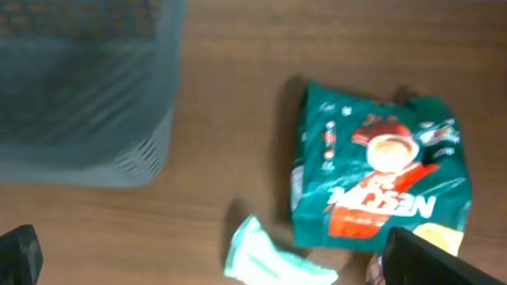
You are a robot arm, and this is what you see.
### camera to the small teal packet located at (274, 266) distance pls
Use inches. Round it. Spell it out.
sixteen inches

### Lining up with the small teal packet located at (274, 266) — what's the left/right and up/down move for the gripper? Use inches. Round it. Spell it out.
right: three inches and down: ten inches

